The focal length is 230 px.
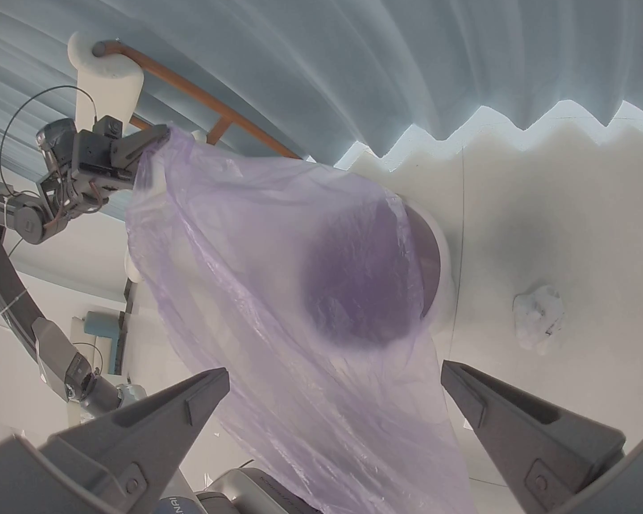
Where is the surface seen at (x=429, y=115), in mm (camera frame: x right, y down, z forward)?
(239, -319, 436)

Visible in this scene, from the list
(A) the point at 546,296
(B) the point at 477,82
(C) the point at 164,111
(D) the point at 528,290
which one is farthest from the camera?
(C) the point at 164,111

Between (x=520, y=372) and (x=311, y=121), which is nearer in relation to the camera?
(x=520, y=372)

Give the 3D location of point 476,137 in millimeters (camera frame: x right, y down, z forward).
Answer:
(373, -293, 453)

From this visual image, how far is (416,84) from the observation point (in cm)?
36.8

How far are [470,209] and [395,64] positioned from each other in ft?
1.099

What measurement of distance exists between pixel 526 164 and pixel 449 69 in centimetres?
25.5

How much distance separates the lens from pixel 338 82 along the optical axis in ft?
1.368

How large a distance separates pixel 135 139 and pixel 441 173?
57.8 centimetres

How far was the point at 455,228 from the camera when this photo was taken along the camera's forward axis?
0.440 meters

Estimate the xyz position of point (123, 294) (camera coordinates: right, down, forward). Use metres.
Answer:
(-2.621, 0.477, 2.501)

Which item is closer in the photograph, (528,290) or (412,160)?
(528,290)

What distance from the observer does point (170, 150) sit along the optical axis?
196mm

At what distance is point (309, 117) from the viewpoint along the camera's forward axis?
1.899 ft

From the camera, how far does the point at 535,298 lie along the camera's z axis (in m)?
0.282

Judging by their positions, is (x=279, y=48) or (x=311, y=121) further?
(x=311, y=121)

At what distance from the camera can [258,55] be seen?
0.415m

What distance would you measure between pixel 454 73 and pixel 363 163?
1.211 feet

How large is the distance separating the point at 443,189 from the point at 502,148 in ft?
0.568

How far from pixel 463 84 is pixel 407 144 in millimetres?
233

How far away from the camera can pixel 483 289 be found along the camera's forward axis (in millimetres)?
373

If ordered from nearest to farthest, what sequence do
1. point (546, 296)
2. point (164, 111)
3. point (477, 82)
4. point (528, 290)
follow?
point (546, 296), point (528, 290), point (477, 82), point (164, 111)

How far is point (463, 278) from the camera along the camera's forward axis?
0.404m
